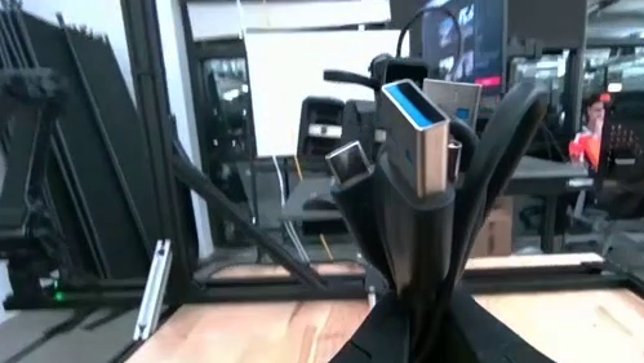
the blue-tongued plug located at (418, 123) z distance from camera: 76 mm
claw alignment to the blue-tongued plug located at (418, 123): left: 3 mm and up: 48 mm
